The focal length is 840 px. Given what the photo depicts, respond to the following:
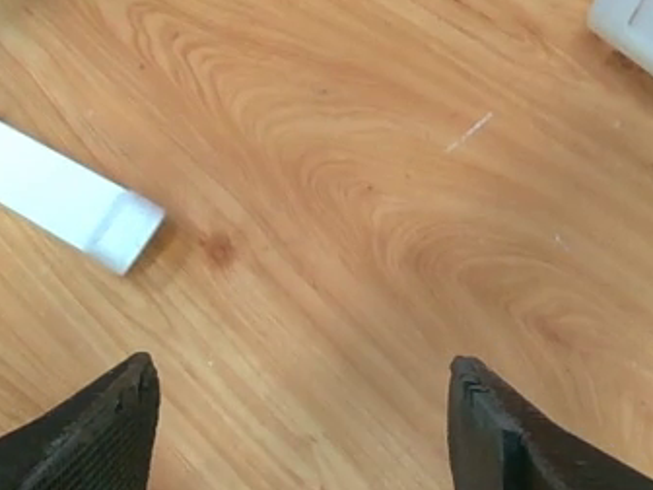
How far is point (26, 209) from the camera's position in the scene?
328 millimetres

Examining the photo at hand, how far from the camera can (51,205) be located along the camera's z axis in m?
0.325

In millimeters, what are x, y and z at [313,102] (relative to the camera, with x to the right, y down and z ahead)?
(-5, -57, 338)

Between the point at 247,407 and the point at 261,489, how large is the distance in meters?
0.029

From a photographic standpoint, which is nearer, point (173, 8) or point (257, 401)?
point (257, 401)

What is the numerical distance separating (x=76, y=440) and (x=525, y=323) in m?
0.204

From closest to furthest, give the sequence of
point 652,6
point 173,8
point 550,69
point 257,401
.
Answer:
point 652,6 < point 257,401 < point 550,69 < point 173,8

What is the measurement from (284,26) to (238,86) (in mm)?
33

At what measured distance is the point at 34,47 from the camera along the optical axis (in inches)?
15.34

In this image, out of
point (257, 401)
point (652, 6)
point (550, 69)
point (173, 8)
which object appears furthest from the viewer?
point (173, 8)

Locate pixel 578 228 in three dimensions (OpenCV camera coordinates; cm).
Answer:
(8.8, -0.6, 29.0)

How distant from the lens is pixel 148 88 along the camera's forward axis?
1.191 ft

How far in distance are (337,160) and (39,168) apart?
118 mm

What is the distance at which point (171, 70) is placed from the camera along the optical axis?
0.363 meters

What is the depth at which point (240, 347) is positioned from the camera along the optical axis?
0.998 feet

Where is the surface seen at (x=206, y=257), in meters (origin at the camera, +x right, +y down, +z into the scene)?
(-0.046, 0.005, 0.322)

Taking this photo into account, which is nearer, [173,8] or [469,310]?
[469,310]

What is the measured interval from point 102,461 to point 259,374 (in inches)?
7.33

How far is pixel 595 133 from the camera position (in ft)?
0.991

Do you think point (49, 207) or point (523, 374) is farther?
point (49, 207)

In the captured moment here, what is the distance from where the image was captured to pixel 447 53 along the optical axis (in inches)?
13.03

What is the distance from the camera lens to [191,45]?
366 mm

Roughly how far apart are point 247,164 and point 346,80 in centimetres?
5.2
